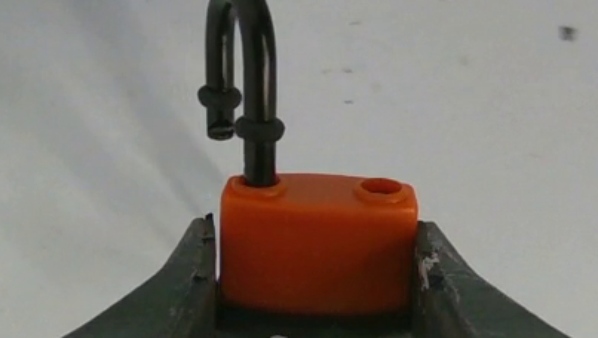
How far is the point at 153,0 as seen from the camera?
0.243 meters

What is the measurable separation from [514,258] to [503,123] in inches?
2.16

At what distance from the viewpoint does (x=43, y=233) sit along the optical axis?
25.6 cm

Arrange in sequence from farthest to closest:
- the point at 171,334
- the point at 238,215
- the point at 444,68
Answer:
the point at 444,68, the point at 238,215, the point at 171,334

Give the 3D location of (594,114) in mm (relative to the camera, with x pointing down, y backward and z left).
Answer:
(-21, -245, -117)

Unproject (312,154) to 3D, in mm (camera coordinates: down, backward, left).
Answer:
(-6, -250, -6)

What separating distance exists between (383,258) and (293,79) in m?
0.130

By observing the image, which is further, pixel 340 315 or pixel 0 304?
pixel 0 304

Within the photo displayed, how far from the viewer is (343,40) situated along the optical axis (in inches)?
9.58

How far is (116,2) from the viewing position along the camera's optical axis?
0.243 m

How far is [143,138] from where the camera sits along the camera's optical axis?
0.821 ft

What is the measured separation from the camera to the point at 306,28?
0.243 meters

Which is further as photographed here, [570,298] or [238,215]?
[570,298]

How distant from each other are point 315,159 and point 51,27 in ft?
0.367

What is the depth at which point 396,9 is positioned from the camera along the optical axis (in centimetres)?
24.1

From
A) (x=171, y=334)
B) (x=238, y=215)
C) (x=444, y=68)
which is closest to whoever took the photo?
(x=171, y=334)

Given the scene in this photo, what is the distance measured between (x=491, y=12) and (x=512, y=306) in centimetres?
17.5

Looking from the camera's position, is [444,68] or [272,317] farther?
[444,68]

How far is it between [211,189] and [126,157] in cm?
3.5

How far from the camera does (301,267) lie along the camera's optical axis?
12.9 centimetres

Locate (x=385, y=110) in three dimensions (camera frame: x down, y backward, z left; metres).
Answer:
(-0.023, -0.247, -0.034)

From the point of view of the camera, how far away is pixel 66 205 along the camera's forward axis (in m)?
0.254

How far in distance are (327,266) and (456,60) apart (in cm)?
14.1
